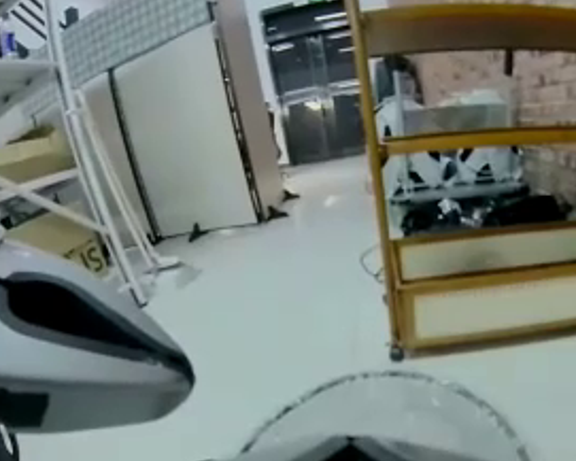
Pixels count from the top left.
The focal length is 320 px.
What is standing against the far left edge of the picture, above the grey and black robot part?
It is a white metal shelving rack with cardboard boxes on it.
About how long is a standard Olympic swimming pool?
50 metres
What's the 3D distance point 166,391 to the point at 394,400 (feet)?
Approximately 0.8 feet.
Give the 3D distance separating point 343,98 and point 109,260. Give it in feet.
Approximately 15.7 feet.
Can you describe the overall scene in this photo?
The photo shows an indoor space with a pale, shiny floor, seen from a tilted camera. There is shelving with boxes on the left, a wooden-framed rack on the right, and pale partition panels and dark double doors further back. A brick-patterned wall is visible on the right, and grey and black equipment parts show in the foreground.
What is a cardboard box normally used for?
It is normally used for storing, packing or shipping items.
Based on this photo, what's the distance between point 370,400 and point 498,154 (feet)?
Approximately 4.5 feet.
